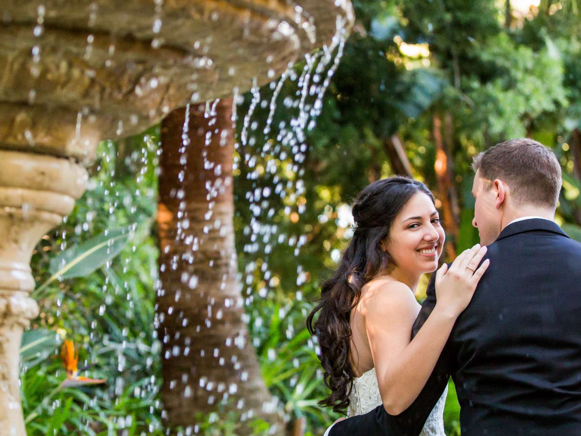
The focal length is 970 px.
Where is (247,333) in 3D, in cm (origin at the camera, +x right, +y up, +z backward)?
(-28, -76, -634)

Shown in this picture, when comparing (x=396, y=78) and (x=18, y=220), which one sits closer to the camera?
(x=18, y=220)

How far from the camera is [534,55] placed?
8.11 meters

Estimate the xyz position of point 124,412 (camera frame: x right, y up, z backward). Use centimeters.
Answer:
(-104, -122, -597)

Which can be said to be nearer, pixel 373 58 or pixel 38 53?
pixel 38 53

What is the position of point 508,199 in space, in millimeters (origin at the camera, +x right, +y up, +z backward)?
(617, 51, -2786)

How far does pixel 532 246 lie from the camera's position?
2.65 metres

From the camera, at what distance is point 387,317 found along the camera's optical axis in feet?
9.23

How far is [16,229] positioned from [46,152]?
0.67ft

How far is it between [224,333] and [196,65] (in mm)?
3669

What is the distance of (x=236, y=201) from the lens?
892 centimetres

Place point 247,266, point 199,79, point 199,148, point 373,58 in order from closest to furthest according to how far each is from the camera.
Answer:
point 199,79 → point 199,148 → point 373,58 → point 247,266

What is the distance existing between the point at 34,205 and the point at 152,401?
4.03 meters

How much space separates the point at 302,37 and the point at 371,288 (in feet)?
2.71

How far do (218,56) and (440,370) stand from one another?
105 cm

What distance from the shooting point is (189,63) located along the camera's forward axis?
7.87ft

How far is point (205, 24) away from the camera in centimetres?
219

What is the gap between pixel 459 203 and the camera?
12.4m

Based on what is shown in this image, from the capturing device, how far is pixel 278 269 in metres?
10.4

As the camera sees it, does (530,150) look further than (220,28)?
Yes

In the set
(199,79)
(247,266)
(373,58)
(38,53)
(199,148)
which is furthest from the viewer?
(247,266)

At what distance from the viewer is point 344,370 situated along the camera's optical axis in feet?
9.88

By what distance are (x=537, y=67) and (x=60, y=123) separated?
6166 mm
